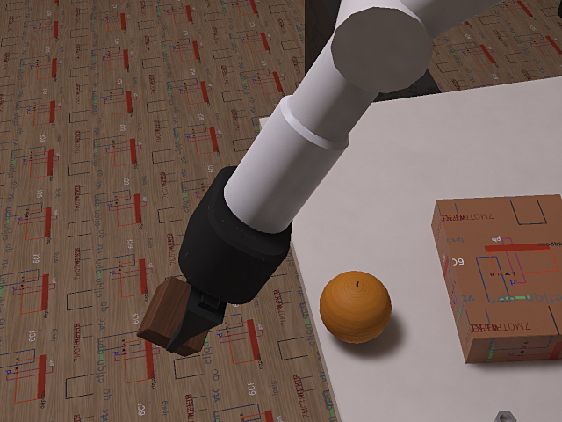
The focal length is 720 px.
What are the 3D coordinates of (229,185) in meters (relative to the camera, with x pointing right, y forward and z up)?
(-0.033, 0.458, 0.016)

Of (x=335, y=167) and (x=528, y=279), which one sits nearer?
(x=528, y=279)

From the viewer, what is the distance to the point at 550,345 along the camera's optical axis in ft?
2.601

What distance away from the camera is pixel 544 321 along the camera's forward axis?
0.790 meters

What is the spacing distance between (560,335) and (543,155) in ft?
1.165

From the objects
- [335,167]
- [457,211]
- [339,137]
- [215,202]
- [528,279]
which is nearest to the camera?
[339,137]

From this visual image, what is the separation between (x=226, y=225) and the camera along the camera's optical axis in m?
0.446

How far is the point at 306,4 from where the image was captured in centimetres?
223.3

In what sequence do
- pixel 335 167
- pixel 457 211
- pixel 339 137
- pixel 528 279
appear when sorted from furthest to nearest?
pixel 335 167 > pixel 457 211 > pixel 528 279 > pixel 339 137

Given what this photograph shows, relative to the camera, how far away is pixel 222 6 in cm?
286.6

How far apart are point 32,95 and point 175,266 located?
0.957 m

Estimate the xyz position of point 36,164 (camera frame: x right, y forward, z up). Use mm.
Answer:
(-761, 2245, 143)

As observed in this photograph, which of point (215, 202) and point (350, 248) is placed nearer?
point (215, 202)

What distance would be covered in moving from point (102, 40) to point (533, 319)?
89.54 inches

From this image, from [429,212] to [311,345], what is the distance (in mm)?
870

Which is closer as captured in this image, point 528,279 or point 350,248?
point 528,279

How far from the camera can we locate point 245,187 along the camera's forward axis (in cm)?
44.4

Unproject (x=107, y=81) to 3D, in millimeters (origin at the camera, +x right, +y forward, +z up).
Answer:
(-610, 2538, 455)

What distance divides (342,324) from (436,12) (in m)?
0.490

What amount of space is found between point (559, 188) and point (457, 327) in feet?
0.966

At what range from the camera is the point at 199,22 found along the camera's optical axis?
2789 mm

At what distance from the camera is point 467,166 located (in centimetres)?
103.6

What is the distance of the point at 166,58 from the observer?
2.627m
